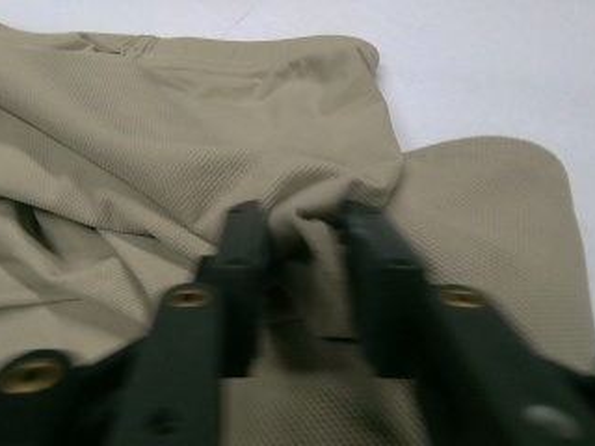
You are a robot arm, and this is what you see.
Input: What is the Euclidean distance between the cloth at 157,140 and point 443,112? Tell me briefly.
Output: ~128 mm
Input: depth of the cloth at 157,140
Answer in a sentence.
Output: That's 149 mm.
Input: Estimate depth: point 443,112. Answer in a sentence.
Output: The camera is 190 mm from point 443,112.
Input: camera to point 406,214 distance pls
Tell me briefly.
Output: Looks like 118 mm.
Input: Quick one: depth of point 211,82? Answer in a sentence.
Output: Its depth is about 191 mm.
Input: Any idea how far point 333,357 is from point 105,60? Tell me briefly.
Output: roughly 165 mm
Input: Range to point 333,357? Answer in a sentence.
Output: The camera is 99 mm from point 333,357.
